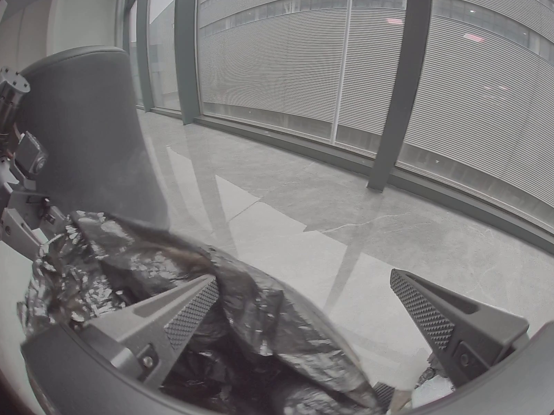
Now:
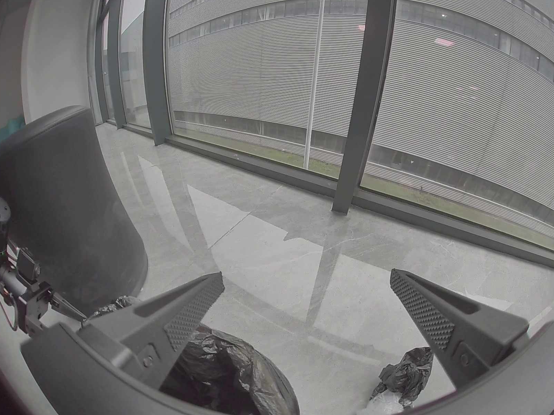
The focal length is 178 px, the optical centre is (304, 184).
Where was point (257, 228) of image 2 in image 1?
[288, 198]
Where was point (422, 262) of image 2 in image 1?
[462, 245]
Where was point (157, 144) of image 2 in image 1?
[185, 124]
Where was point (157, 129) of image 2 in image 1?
[187, 110]
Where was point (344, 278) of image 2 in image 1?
[382, 253]
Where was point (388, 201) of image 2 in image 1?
[425, 182]
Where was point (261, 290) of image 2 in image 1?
[292, 259]
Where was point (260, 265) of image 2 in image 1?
[292, 234]
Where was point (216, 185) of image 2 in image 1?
[245, 158]
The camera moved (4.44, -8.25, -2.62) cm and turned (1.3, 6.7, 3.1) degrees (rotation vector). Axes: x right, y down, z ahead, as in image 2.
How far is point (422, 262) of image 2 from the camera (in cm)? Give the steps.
Match in image 1: (462, 245)
Lens distortion: too large to triangulate
Estimated depth ≈ 46.4 cm
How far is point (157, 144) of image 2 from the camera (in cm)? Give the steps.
Match in image 1: (185, 124)
Lens distortion: too large to triangulate
Estimated depth ≈ 110.0 cm
